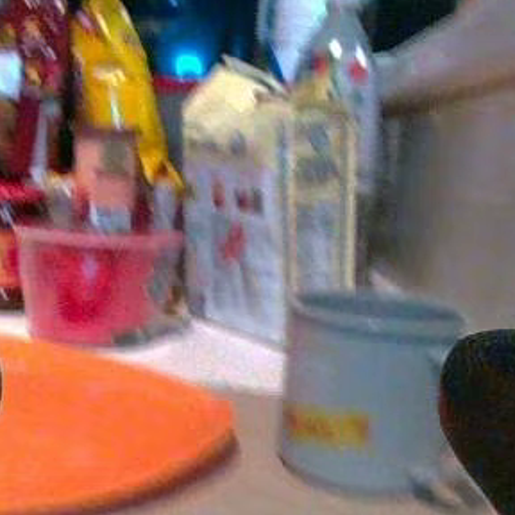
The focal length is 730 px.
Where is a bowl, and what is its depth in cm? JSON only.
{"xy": [99, 288], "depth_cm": 53.4}
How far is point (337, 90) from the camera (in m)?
0.547
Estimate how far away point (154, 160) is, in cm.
67.0
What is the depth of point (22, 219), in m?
0.635
